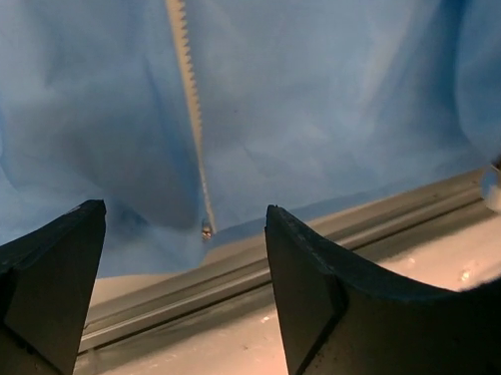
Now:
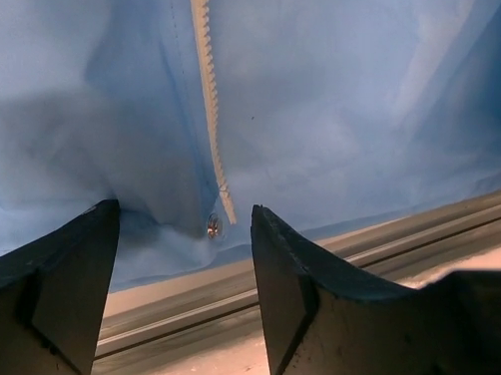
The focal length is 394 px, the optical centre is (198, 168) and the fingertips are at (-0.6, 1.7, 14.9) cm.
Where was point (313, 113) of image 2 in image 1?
[288, 109]
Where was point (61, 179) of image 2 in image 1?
[67, 172]
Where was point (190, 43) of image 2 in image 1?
[172, 59]
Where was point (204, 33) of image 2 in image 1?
[184, 52]
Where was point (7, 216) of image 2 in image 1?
[21, 203]
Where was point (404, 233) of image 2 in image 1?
[382, 219]
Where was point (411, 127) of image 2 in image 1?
[373, 116]
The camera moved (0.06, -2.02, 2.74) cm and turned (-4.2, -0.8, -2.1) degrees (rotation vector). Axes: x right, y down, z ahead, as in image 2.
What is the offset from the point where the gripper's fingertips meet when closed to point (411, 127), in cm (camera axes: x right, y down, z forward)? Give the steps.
Same point in image 1: (373, 116)
Lens distortion: small
With the camera's turn undone = (373, 116) rotated by (4.2, 0.8, 2.1) degrees = (384, 93)
Shift in y = 93 - 127 = -34 px
Pixels from centre = 93 - 168 = -75 px
Depth = (focal length * move down - pixels from centre * move ahead) / shift = (394 * (-2.02) - (-75) * 2.74) / (-34) = (-795.88 - (-205.5)) / (-34) = -590.38 / (-34) = 17.4 cm
Right of the camera = (x - centre x) * depth / focal length = (411 - 198) * 17.4 / 394 = 9.4 cm
Down from the camera = (y - centre y) * depth / focal length = (127 - 168) * 17.4 / 394 = -1.8 cm
From the fingertips = (right, down, depth) - fingertips = (9.4, -1.8, 17.4) - (-0.6, 1.7, 14.9) = (10.0, -3.5, 2.5) cm
Would the fingertips close on that exact spot? no
